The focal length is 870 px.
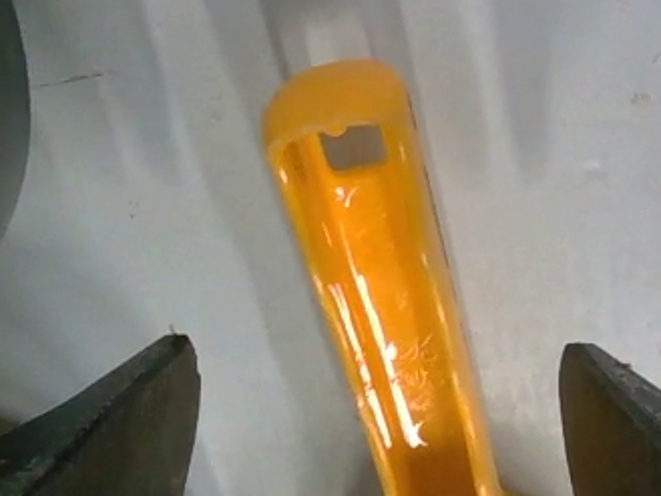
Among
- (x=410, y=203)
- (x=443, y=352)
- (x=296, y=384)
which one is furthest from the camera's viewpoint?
(x=296, y=384)

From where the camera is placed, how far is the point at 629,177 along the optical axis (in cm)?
16.0

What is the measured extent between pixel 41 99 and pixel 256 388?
0.242 ft

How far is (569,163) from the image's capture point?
160 mm

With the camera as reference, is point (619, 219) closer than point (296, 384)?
Yes

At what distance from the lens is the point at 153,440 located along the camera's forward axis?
130 mm

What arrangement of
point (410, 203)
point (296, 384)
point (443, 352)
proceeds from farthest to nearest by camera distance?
point (296, 384), point (443, 352), point (410, 203)

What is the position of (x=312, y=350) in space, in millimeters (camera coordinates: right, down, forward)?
(-4, 22, 183)

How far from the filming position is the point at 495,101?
155 millimetres

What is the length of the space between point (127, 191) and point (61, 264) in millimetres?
22

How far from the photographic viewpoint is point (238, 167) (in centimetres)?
16.4

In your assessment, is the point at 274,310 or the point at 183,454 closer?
the point at 183,454

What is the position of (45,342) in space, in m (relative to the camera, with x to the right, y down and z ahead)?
(-0.060, 0.020, 0.186)

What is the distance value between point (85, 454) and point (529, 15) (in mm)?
101

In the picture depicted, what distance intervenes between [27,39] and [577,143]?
10.0cm

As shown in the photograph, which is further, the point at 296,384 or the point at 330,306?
the point at 296,384

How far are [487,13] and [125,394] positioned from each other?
0.086 metres

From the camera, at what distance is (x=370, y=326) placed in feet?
0.521

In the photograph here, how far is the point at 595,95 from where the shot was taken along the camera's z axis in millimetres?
154

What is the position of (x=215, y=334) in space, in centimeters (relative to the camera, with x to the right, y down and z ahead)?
(-2.4, 1.8, 18.2)

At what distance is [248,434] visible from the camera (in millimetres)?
195

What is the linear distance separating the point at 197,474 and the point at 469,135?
10.2 centimetres

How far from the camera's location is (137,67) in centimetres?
15.6
